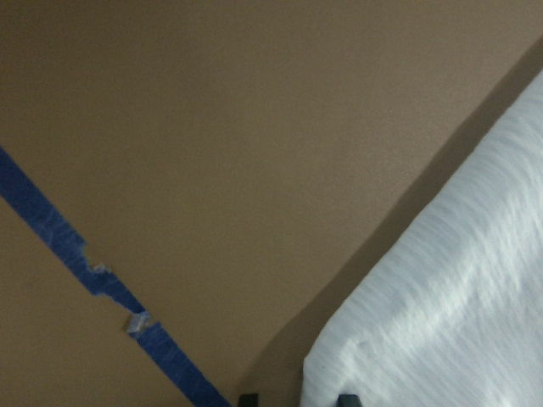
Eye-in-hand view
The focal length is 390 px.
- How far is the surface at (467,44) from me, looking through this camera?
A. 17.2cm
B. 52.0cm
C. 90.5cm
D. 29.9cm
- A
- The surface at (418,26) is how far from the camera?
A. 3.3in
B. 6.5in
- B
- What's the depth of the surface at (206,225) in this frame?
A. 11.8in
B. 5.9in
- B
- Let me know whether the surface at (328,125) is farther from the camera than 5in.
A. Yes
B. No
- A
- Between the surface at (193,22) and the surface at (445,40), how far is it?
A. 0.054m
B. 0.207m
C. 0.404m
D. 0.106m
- D
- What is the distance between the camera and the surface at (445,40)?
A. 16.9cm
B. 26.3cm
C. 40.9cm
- A
